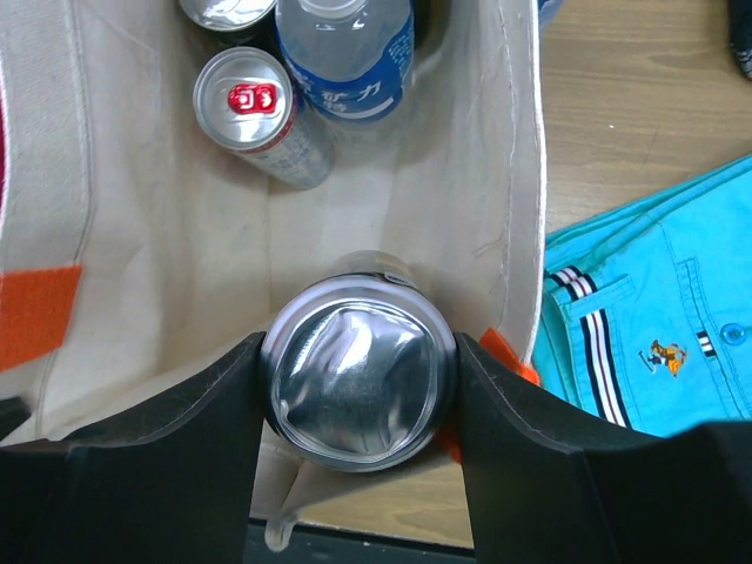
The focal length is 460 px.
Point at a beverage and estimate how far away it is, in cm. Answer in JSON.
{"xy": [249, 106], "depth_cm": 23.5}
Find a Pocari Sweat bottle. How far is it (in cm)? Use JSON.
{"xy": [346, 47], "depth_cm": 19.4}
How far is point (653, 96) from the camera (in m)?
0.347
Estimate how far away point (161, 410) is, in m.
0.087
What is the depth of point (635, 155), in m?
0.351
